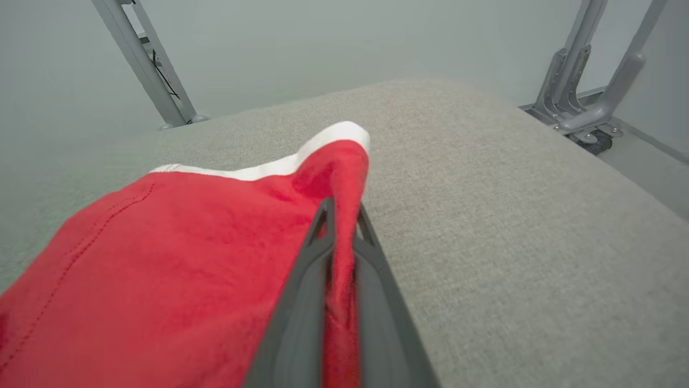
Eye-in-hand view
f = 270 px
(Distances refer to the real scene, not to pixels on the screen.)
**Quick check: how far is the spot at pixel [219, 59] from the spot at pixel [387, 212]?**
~53.4 cm

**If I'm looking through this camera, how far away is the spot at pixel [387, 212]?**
~17.3 cm

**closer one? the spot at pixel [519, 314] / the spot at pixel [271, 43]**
the spot at pixel [519, 314]

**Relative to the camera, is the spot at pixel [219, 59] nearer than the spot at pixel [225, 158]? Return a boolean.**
false

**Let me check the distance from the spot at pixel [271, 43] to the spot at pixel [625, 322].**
~62.0 cm

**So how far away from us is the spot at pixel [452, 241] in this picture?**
~15.3 cm

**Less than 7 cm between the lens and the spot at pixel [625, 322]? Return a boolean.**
false

